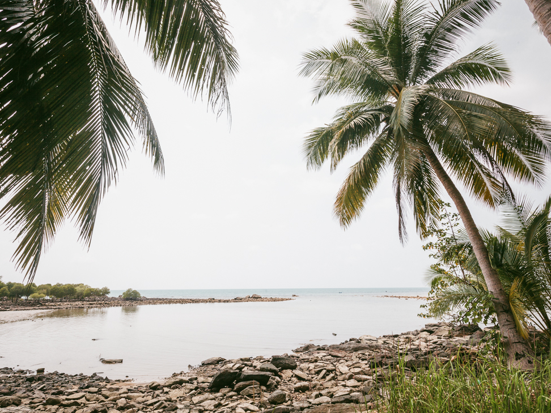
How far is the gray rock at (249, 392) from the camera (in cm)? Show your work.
Edges: (240, 395), (261, 387)
Actual size: about 36.0 cm
Size in the image = sqrt((261 - 240)^2 + (395 - 387)^2) = 22 px
Focal length: about 290 px
Depth = focal length * actual size / size in the image = 290 * 36.0 / 22 = 474.5 cm
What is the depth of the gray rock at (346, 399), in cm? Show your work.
Edges: (331, 399), (358, 398)
Actual size: about 36.2 cm
Size in the image = sqrt((358 - 331)^2 + (399 - 398)^2) = 27 px
Depth = focal length * actual size / size in the image = 290 * 36.2 / 27 = 388.8 cm
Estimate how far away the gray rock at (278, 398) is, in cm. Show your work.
Edges: (267, 399), (286, 399)
Actual size: about 28.4 cm
Size in the image = 286 - 267 = 19 px
Depth = focal length * actual size / size in the image = 290 * 28.4 / 19 = 433.5 cm
